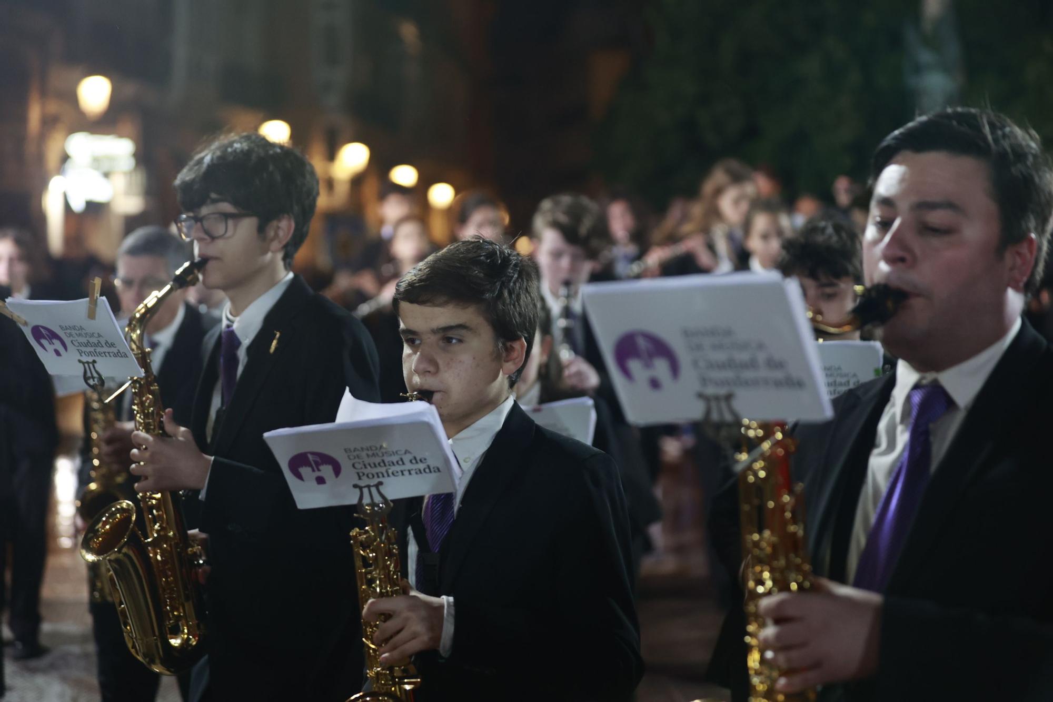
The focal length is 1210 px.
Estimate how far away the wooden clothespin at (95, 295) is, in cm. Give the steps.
Edge pixels: (96, 276), (91, 320)
True size ≈ 11.4 cm
Apparent size = √((96 - 91)² + (320 - 276)²) = 44 px
Distance from the camera = focal length × true size / apparent size = 1210 × 11.4 / 44 = 313.5 cm
